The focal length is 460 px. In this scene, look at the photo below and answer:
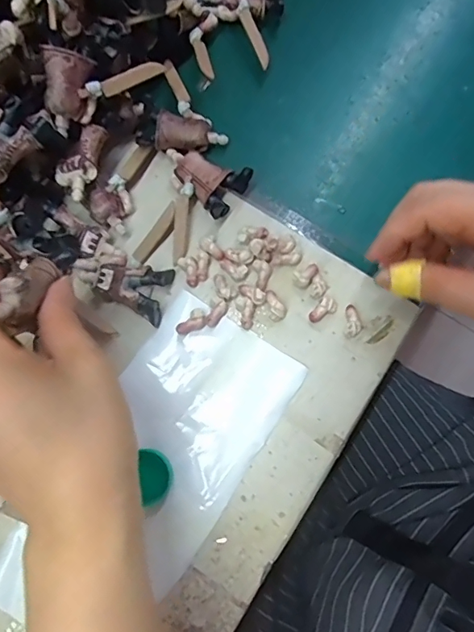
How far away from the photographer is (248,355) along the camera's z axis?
0.297 metres

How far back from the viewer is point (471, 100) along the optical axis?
331mm

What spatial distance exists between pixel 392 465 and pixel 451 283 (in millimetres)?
239

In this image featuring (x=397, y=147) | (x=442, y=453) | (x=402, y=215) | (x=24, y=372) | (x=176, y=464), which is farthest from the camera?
(x=442, y=453)

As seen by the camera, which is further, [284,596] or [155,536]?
[284,596]

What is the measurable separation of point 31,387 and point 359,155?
26.2 cm

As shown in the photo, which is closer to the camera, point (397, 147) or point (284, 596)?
point (397, 147)

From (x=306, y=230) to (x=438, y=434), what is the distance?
0.242m

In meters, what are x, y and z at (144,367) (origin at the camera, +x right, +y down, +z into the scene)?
(-0.058, 0.032, 0.293)

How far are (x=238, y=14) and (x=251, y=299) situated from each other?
20.7 cm

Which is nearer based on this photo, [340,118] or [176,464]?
[176,464]

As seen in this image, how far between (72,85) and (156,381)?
0.182m

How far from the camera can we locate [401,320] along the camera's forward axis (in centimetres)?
29.8

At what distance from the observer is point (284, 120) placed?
33.3 centimetres

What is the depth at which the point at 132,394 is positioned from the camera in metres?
0.289

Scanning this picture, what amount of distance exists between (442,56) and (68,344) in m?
0.330

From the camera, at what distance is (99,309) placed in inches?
11.99

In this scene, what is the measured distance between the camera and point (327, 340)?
29.8cm

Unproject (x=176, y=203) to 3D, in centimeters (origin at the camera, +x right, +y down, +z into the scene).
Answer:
(-4.0, -7.4, 30.4)

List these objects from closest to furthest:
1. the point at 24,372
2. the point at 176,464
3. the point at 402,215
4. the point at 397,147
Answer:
the point at 24,372
the point at 402,215
the point at 176,464
the point at 397,147

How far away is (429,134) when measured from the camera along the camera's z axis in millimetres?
325

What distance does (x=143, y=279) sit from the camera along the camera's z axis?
0.291 meters

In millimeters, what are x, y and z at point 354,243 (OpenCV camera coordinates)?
(78, -48, 309)
